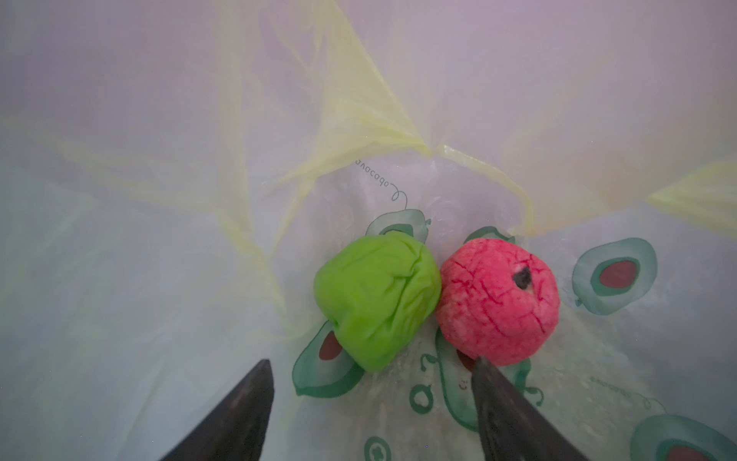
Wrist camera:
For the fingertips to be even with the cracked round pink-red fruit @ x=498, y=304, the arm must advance 46 millimeters.
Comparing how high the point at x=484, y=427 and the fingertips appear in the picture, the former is lower.
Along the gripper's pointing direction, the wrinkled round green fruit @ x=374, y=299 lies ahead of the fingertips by 44 millimeters.
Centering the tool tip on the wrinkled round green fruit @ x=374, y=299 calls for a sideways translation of 4 millimeters right.
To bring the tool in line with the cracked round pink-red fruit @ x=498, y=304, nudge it right.
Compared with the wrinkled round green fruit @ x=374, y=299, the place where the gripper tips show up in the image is lower.
